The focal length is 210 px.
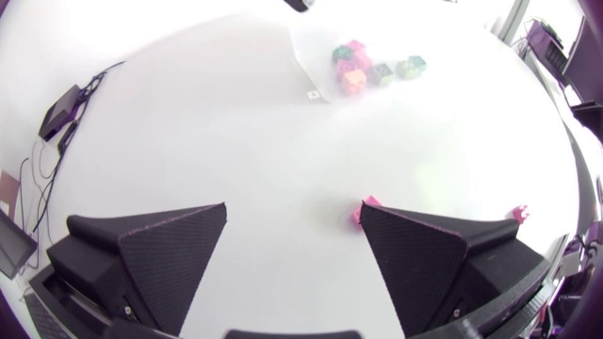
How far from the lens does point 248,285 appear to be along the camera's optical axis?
211mm

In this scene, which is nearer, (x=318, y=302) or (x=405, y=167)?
(x=318, y=302)

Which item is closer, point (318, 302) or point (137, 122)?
point (318, 302)

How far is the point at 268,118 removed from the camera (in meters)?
0.32

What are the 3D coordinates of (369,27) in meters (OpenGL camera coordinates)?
(0.173, 0.282, -0.396)

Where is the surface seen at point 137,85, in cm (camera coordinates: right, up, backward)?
(-37.3, 16.4, -39.4)

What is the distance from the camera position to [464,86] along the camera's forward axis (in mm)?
332

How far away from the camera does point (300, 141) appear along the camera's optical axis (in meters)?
0.29

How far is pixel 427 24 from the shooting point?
0.45 meters

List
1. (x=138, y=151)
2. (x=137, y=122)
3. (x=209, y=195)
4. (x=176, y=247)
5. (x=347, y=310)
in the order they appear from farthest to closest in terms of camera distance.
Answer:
(x=137, y=122)
(x=138, y=151)
(x=209, y=195)
(x=347, y=310)
(x=176, y=247)

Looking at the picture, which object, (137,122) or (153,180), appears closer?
(153,180)

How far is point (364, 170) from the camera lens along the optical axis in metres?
0.27

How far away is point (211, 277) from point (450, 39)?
75.7cm

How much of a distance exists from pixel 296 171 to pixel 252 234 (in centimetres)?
9.7

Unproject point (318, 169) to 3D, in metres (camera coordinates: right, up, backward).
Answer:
(0.034, -0.020, -0.273)

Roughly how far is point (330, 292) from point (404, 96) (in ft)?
1.04

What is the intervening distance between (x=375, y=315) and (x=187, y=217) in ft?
0.80

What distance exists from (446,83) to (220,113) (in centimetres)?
43.5

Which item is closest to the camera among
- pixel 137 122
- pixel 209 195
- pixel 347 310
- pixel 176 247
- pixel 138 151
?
pixel 176 247

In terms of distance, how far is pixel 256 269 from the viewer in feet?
0.72

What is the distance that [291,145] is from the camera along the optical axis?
291mm

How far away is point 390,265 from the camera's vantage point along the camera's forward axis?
64 mm

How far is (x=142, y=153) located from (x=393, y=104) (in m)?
0.43
